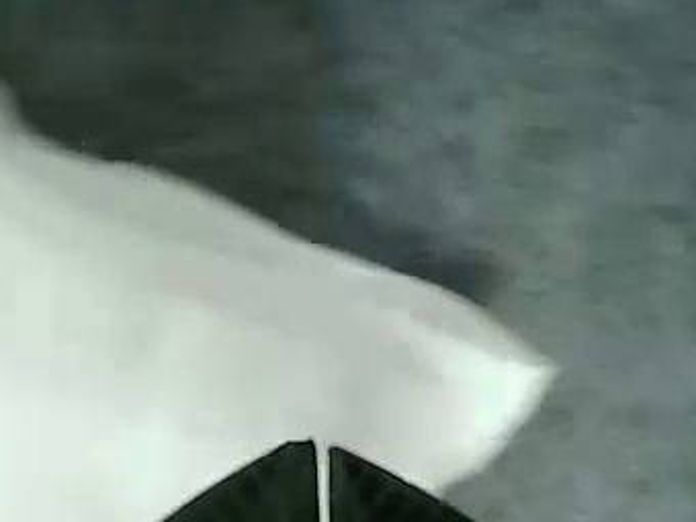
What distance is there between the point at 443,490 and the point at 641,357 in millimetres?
42

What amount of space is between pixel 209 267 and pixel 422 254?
0.035 metres

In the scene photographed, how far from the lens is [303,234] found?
0.495ft

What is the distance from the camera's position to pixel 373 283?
0.492ft

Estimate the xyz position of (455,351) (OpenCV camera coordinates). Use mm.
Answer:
(18, 15, 151)

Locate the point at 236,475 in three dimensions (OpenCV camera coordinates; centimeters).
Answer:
(-1.5, 2.9, 12.2)

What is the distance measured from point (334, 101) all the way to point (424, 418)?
0.179 feet

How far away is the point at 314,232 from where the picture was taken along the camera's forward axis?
0.151 m

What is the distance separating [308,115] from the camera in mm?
145

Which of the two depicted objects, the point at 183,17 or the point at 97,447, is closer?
the point at 183,17

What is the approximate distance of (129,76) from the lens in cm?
14.5

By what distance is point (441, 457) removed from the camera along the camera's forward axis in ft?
0.520

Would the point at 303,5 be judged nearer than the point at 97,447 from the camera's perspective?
Yes

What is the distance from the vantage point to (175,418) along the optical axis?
6.36 inches

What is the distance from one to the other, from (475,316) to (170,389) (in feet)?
0.178

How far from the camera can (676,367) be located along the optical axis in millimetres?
155

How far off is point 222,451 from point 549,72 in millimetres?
84

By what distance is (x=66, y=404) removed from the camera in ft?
0.532

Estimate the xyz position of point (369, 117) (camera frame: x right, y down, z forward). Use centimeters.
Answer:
(0.3, -2.2, 14.5)

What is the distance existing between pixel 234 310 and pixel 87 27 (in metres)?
0.049

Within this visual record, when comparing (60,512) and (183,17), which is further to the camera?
(60,512)
